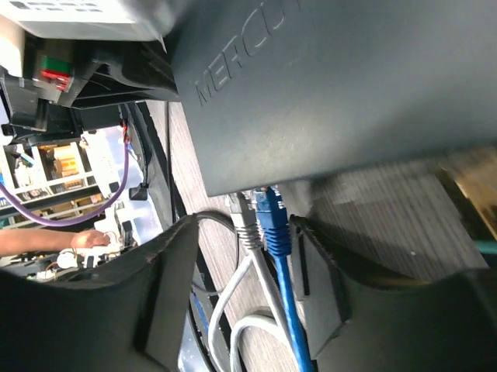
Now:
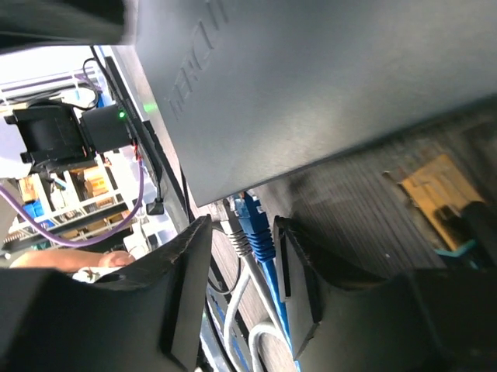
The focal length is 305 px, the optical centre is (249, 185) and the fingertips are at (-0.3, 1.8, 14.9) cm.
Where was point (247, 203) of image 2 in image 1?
[270, 197]
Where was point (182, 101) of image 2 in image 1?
[213, 87]
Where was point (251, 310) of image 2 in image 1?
[237, 303]
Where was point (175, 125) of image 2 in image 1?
[198, 110]
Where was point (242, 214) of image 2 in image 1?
[262, 208]
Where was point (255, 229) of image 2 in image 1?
[275, 223]
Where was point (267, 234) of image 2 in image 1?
[286, 230]
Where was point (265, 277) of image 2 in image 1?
[273, 273]
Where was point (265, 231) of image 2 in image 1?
[284, 227]
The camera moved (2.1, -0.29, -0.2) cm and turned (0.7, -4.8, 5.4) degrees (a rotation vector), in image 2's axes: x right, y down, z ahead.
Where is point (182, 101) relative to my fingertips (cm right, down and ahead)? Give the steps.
Same point in image 1: (213, 87)
Lens distortion: small
Corrected for the turn = (213, 87) rotated by (-0.7, 4.8, -5.4) degrees = (230, 94)
Parallax in x = 230 - 182 = 48 px
Pixels from centre = 230 - 249 = -19 px
Depth = (focal length · move right - pixels from centre · move ahead) / parallax = (305 · 2.1 - (-19) · (-0.2)) / 48 = (640.5 - 3.8) / 48 = 636.7 / 48 = 13.3 cm
Right of the camera = (x - centre x) · depth / focal length = (182 - 249) · 13.3 / 305 = -2.9 cm
Down from the camera = (y - centre y) · depth / focal length = (101 - 185) · 13.3 / 305 = -3.7 cm
Offset = (right, down, depth) - fingertips = (-2.9, -3.7, 13.3) - (-0.3, 1.8, 14.9) = (-2.6, -5.5, -1.6) cm
Is that point where the fingertips would close? no
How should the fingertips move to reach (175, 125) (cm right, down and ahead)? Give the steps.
Same point in image 1: (198, 110)
Lens distortion: small
Corrected for the turn = (198, 110) rotated by (-0.7, 4.8, -5.4) degrees = (218, 119)
Parallax in x = 218 - 175 = 43 px
Pixels from centre = 218 - 249 = -31 px
Depth = (focal length · move right - pixels from centre · move ahead) / parallax = (305 · 2.1 - (-31) · (-0.2)) / 43 = (640.5 - 6.2) / 43 = 634.3 / 43 = 14.8 cm
Right of the camera = (x - centre x) · depth / focal length = (175 - 249) · 14.8 / 305 = -3.6 cm
Down from the camera = (y - centre y) · depth / focal length = (125 - 185) · 14.8 / 305 = -2.9 cm
Offset = (right, down, depth) - fingertips = (-3.6, -2.9, 14.8) - (-0.3, 1.8, 14.9) = (-3.3, -4.7, -0.1) cm
Is that point where the fingertips would close? no
